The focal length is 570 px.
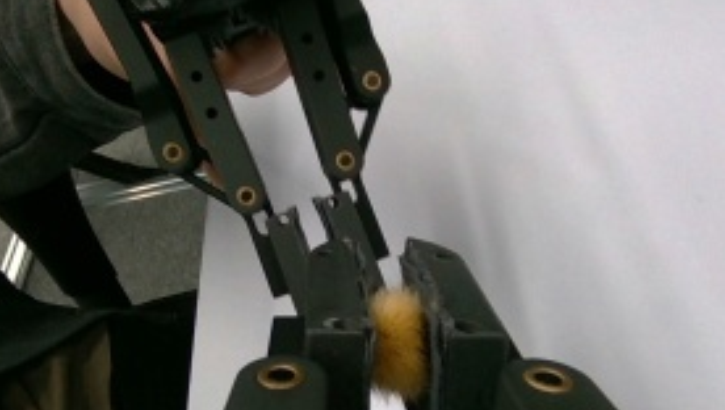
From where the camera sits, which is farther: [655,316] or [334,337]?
[655,316]

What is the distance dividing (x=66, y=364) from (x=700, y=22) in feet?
1.515

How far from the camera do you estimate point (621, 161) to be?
11.93 inches

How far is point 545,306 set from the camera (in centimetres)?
26.1

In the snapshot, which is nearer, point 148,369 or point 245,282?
point 245,282

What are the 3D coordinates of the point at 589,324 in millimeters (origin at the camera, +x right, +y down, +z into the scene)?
(98, 52, 251)

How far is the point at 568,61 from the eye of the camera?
1.177ft

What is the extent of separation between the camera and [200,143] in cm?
15.5

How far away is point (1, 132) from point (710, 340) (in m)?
0.329

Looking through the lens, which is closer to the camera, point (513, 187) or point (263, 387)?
point (263, 387)

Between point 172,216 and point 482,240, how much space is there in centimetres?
106.9

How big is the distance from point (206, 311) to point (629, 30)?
301 mm

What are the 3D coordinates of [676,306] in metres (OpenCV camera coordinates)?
(0.132, 0.043, 0.247)

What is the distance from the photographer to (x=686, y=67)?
33.5 cm

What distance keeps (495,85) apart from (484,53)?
0.032 metres

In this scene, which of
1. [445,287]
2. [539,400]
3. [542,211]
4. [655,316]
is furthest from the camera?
[542,211]

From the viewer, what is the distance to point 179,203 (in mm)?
1263

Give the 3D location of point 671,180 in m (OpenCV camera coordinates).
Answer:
(0.150, -0.012, 0.289)

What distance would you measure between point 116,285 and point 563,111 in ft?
1.452

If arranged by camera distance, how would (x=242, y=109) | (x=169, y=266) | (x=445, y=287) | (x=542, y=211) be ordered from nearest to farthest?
(x=445, y=287)
(x=542, y=211)
(x=242, y=109)
(x=169, y=266)

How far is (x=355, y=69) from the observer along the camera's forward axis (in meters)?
0.156

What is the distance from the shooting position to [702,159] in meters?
0.293

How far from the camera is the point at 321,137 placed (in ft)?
0.516
